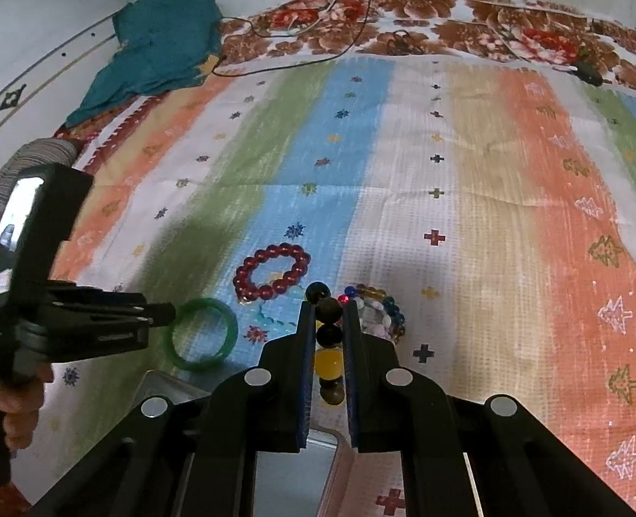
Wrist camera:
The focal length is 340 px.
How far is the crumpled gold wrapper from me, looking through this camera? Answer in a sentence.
I can't see the crumpled gold wrapper here.
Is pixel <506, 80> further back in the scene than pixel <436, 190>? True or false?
True.
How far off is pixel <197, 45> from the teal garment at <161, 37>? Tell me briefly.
Roughly 124 millimetres.
